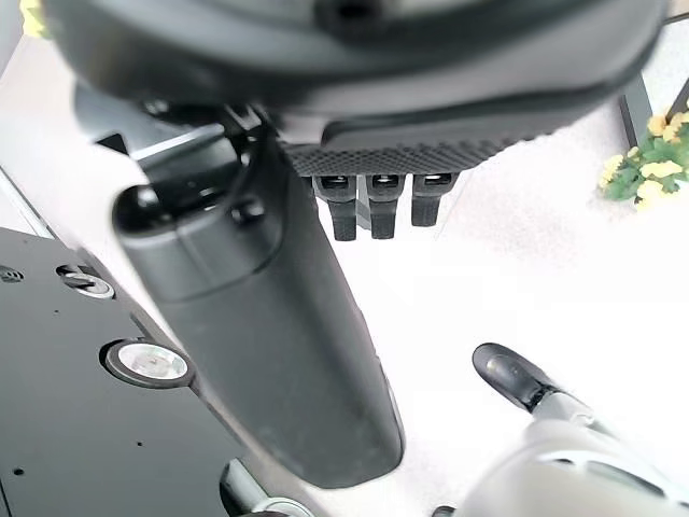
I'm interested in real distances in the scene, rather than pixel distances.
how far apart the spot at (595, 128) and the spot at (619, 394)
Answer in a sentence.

Going straight from the spot at (595, 128) to the spot at (619, 394) covers 398 millimetres.

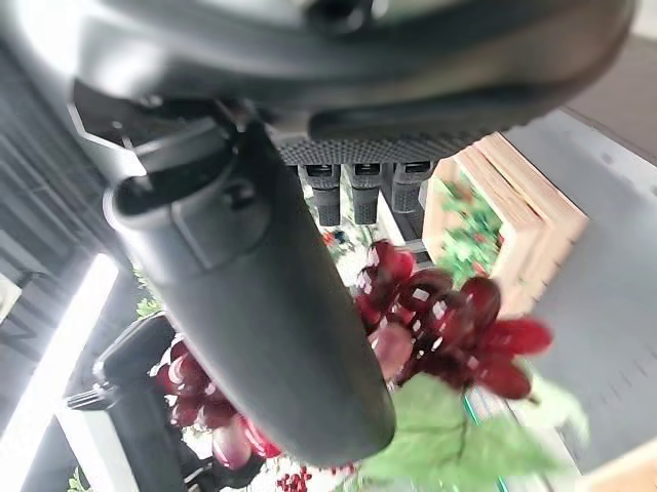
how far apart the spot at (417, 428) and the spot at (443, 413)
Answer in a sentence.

Going straight from the spot at (417, 428) to the spot at (443, 413) covers 14 millimetres.

